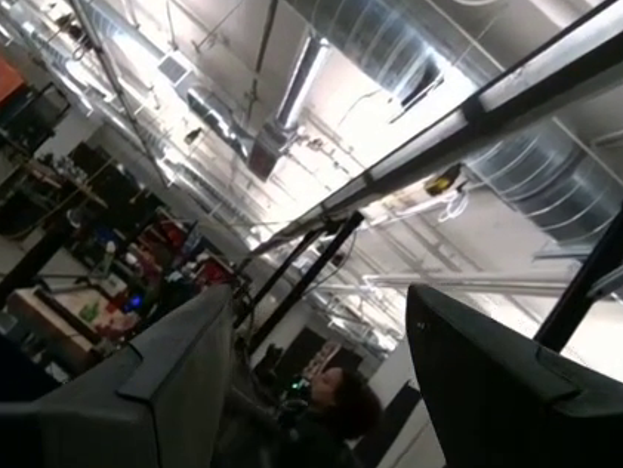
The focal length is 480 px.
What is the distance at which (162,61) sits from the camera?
14.611 ft

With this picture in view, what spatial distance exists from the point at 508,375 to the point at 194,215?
207.77 inches

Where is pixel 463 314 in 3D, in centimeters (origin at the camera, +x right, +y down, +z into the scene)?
(2.8, 1.5, 9.0)

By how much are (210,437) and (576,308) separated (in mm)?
792

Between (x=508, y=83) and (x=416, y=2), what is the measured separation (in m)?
0.829

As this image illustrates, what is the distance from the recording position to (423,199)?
3.707m

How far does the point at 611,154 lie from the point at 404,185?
0.971 metres

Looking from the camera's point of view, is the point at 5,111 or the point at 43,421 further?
the point at 5,111

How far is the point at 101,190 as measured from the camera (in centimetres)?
490.8

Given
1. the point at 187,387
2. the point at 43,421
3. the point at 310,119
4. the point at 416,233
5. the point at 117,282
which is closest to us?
the point at 43,421

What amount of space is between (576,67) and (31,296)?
1.843m

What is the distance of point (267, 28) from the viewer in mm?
3277

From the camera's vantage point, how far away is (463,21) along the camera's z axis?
2.193 meters

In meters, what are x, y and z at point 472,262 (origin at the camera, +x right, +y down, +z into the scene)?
(1.386, 0.247, 4.239)

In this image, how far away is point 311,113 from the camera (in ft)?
12.240

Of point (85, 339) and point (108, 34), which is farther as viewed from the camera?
point (108, 34)

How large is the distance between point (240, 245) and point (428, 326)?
5.171 m

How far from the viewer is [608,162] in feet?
7.849

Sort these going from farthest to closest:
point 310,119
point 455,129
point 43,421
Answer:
point 310,119, point 455,129, point 43,421

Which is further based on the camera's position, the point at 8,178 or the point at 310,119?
the point at 8,178

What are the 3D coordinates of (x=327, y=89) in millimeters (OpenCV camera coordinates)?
(108, -1003, 3324)

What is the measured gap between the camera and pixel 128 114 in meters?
4.936

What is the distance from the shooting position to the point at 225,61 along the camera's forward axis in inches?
161.94
